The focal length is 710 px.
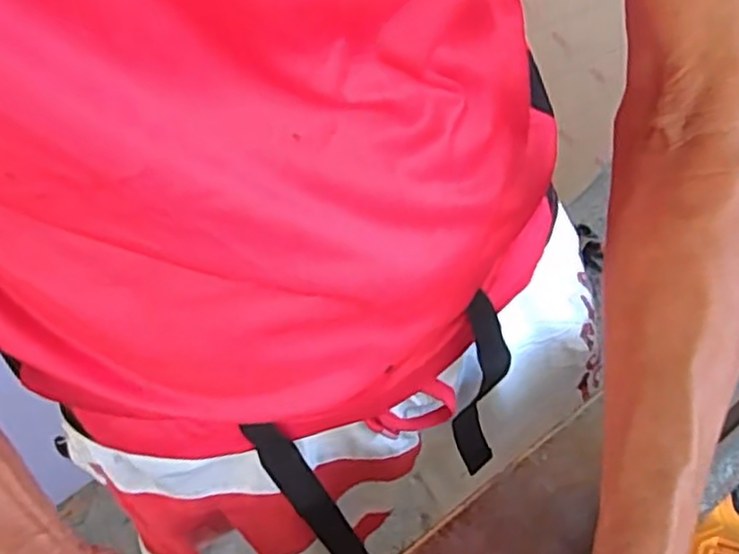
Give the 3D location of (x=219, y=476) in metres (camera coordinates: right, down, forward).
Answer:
(-0.090, 0.125, 0.447)

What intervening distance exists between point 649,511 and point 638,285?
0.329 feet

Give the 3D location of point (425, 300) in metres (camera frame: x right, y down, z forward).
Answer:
(0.028, 0.012, 0.340)

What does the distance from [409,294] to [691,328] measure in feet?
0.41

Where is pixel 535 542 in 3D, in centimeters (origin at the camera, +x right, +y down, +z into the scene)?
(10.8, 17.2, 43.9)

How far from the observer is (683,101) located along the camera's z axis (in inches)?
11.65

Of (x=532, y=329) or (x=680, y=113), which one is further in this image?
(x=532, y=329)

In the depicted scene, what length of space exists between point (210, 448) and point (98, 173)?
234 millimetres

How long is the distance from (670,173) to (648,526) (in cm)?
15.4

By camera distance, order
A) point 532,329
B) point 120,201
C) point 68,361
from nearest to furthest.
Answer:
point 120,201 → point 68,361 → point 532,329

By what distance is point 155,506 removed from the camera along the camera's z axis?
464mm

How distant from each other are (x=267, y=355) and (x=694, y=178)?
0.664ft

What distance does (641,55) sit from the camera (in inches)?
12.03

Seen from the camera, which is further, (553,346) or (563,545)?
(553,346)

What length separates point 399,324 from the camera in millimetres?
338

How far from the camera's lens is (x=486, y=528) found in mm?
452

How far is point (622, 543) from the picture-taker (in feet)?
0.95

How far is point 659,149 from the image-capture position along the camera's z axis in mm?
312

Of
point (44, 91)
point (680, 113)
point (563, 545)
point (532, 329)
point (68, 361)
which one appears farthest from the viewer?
point (532, 329)

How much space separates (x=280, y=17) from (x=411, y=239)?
0.12 meters

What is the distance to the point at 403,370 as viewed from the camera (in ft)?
1.23

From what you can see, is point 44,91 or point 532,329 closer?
point 44,91

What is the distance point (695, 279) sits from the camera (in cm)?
29.6
